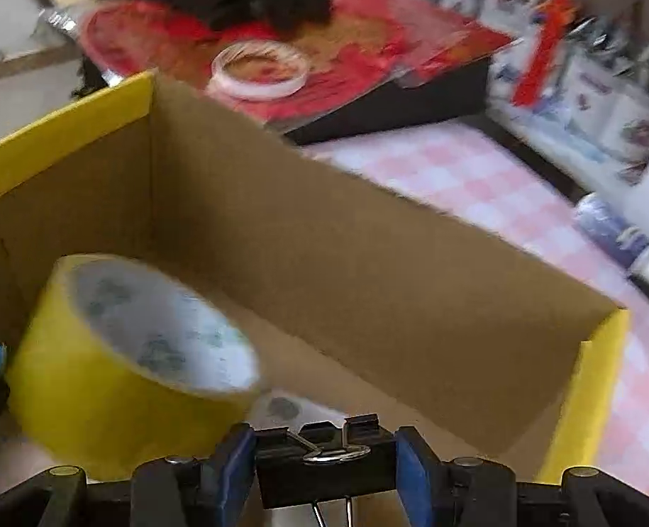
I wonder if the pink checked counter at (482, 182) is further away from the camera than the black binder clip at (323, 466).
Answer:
yes
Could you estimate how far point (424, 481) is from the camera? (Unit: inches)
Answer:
3.8in
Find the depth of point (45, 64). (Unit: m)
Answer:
2.093m
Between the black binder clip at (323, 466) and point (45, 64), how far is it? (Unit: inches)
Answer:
100.7in
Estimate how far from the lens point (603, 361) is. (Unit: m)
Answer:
0.152m
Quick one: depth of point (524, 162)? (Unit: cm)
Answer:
49.4cm
